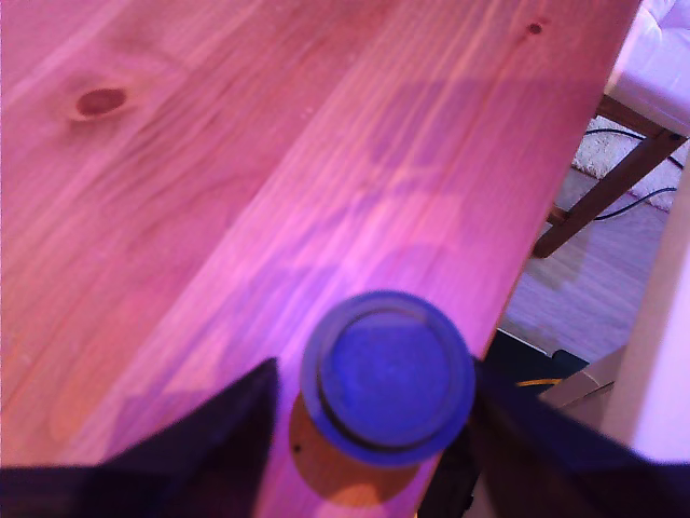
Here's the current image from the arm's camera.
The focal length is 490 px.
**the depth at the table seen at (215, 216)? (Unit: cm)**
~15.2 cm

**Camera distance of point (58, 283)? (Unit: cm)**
~14.0 cm

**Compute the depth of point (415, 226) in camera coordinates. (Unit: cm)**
~15.5 cm

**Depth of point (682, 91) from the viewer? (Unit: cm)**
~53.2 cm

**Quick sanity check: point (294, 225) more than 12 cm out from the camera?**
Yes

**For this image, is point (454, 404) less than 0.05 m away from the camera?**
No

